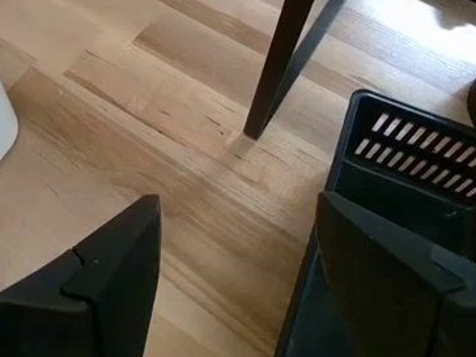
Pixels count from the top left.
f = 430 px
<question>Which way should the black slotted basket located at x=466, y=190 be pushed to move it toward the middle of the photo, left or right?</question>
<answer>left</answer>
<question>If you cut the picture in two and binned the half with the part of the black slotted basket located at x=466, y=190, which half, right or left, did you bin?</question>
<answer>right</answer>
